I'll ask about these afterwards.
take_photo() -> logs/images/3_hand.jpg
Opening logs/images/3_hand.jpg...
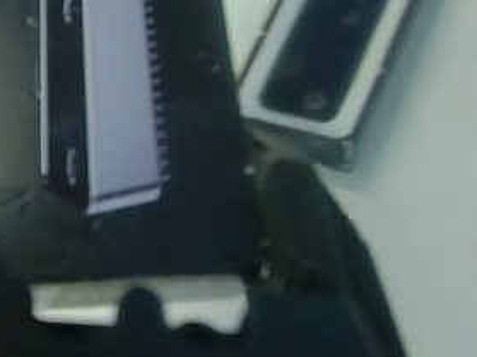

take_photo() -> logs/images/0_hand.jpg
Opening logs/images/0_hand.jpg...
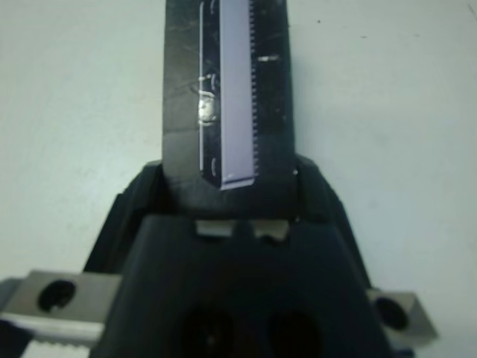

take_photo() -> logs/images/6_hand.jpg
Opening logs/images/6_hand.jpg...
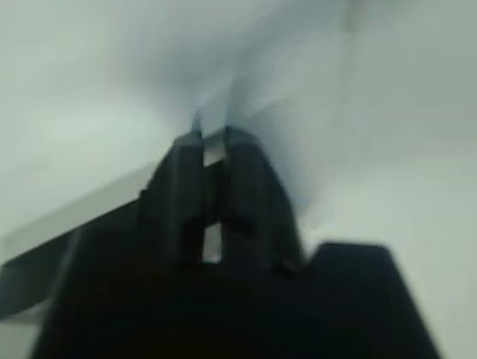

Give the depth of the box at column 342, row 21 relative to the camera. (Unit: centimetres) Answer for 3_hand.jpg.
approx. 20.8 cm
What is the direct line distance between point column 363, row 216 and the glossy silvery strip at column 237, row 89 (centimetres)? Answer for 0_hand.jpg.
approx. 8.4 cm
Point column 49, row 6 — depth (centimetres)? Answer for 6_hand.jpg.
approx. 7.8 cm
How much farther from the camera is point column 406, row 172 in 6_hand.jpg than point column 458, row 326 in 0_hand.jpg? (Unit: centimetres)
5.5 cm
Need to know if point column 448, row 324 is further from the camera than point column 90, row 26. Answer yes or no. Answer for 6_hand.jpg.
yes
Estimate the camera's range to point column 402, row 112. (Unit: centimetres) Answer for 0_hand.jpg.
approx. 12.2 cm
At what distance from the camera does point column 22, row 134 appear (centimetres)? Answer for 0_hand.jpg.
approx. 13.8 cm
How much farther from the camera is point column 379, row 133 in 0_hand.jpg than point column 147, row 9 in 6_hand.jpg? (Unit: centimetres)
3.7 cm
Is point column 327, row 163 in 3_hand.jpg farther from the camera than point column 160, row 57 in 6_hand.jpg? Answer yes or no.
yes
